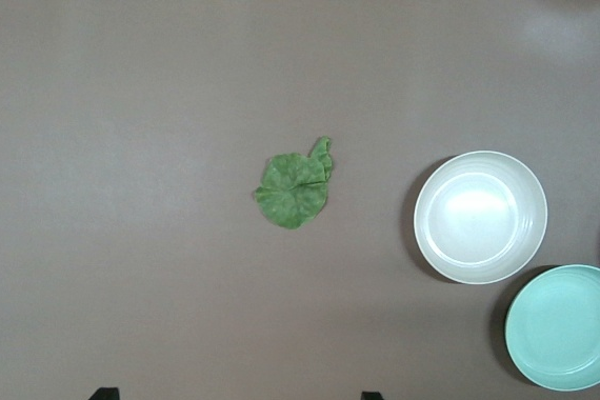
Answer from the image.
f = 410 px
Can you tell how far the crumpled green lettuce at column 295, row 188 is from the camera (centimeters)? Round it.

62 cm

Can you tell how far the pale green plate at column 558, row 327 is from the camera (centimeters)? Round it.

64 cm

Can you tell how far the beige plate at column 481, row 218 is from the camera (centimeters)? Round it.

62 cm

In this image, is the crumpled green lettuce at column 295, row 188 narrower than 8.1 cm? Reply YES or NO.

NO

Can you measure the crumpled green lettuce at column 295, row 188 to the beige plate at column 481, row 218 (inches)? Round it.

11 in

